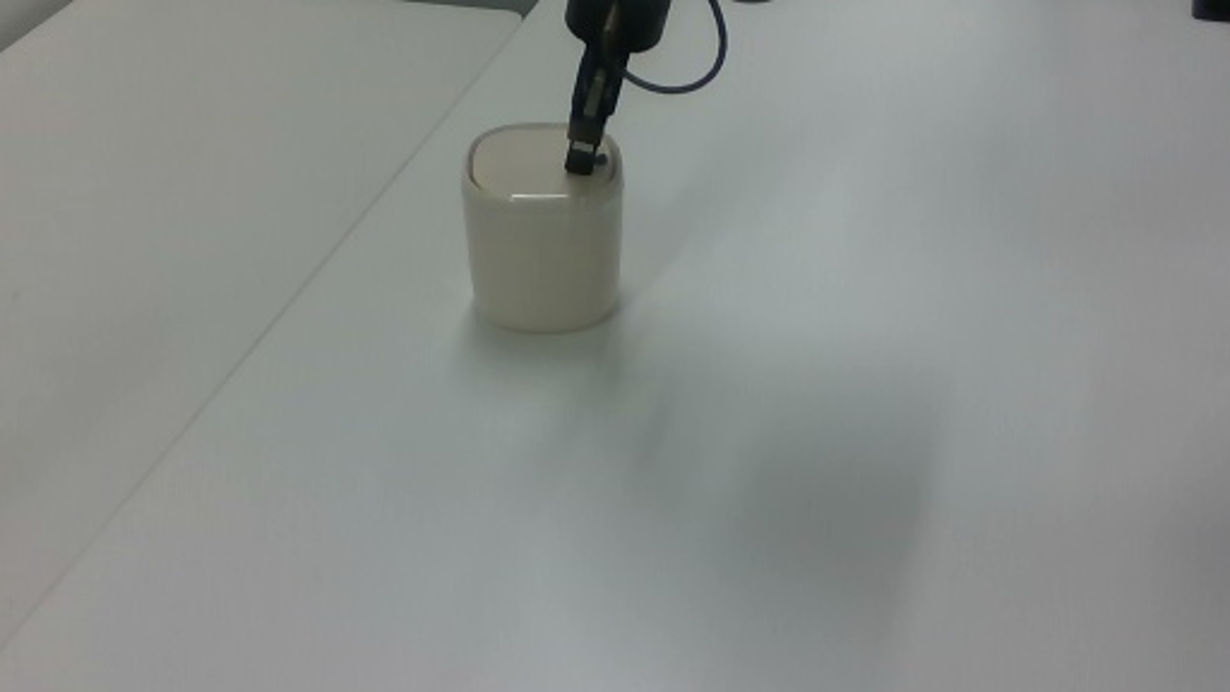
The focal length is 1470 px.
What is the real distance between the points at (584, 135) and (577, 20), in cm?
9.5
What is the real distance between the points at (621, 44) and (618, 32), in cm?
1.0
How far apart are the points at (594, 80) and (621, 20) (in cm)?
5.2
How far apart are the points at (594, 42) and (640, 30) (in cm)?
3.4
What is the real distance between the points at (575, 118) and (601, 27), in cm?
7.0
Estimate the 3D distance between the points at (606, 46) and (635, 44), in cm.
2.1
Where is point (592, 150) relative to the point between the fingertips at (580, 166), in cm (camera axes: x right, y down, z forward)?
0.8, -1.1, -2.1
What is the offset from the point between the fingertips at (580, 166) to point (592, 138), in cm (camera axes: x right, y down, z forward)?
0.6, -1.5, -5.7
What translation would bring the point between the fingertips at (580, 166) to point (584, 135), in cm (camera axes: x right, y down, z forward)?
0.0, -1.7, -5.7
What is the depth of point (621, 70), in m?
1.099
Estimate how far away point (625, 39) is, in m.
1.061
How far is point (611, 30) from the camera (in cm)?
105.6
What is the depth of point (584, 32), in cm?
106.8
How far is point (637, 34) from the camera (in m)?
1.061
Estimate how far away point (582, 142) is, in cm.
115.3
